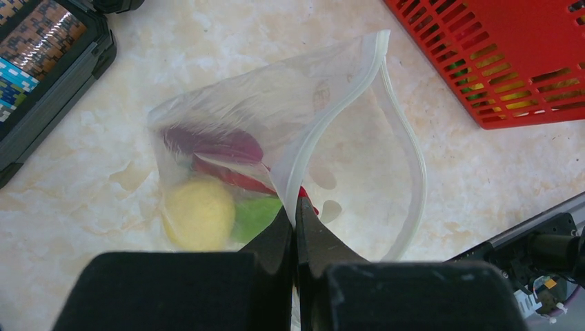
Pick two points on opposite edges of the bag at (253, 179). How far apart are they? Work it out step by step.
Actual span ≈ 35.2 cm
Opposite edges: (162, 204), (414, 138)
Apparent span = √((414 - 162)² + (204 - 138)²) = 260 px
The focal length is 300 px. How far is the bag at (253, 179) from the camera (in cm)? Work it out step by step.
Distance from the camera = focal length · actual span / apparent span = 300 · 35.2 / 260 = 40.6 cm
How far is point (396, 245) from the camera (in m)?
0.416
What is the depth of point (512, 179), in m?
0.492
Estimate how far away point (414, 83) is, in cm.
45.8
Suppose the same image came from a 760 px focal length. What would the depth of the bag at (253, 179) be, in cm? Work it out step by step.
Distance from the camera = focal length · actual span / apparent span = 760 · 35.2 / 260 = 102.9 cm
